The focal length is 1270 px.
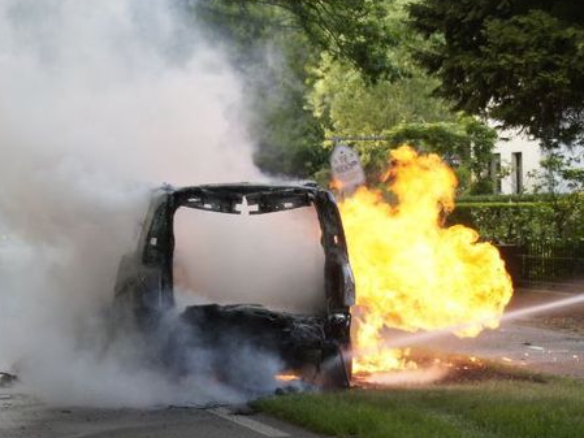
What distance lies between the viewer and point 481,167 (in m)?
31.3

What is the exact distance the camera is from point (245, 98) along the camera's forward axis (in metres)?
14.0

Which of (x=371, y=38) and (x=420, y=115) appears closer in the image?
(x=371, y=38)

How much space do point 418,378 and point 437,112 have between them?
34.7 m

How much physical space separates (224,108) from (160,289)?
11.8 feet

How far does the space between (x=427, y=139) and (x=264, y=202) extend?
75.3 feet

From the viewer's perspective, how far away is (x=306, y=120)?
2637 cm

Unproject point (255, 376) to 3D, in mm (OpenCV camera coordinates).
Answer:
(-288, 1245, 10034)

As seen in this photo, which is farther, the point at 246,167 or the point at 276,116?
the point at 276,116

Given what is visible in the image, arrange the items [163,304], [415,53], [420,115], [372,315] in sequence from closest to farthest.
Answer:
1. [163,304]
2. [372,315]
3. [415,53]
4. [420,115]

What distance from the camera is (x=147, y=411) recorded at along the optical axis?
30.6 feet

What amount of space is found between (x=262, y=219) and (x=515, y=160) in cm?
3344

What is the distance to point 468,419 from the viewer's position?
28.5 feet

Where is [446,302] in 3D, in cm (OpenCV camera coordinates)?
(161, 87, 1322)

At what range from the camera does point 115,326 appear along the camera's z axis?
32.9 feet

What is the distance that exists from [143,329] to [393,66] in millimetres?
12119

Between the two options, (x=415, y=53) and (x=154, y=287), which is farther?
(x=415, y=53)

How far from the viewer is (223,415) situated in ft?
30.1

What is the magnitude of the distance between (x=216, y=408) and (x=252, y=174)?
3.71m

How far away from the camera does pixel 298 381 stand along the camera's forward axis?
1027 cm

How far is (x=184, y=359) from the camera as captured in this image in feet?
32.2

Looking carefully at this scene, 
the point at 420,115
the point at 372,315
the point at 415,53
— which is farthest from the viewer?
the point at 420,115

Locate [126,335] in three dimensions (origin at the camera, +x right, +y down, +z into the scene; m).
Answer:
(-1.28, 0.91, 9.82)
